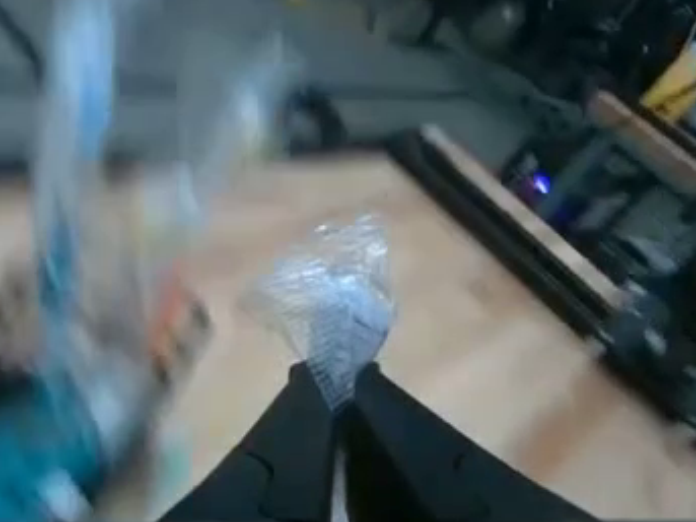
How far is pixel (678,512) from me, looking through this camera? 22.6 inches
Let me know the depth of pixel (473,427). 19.8 inches
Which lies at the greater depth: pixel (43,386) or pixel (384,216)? Pixel (384,216)
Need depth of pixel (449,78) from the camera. 190.0 inches
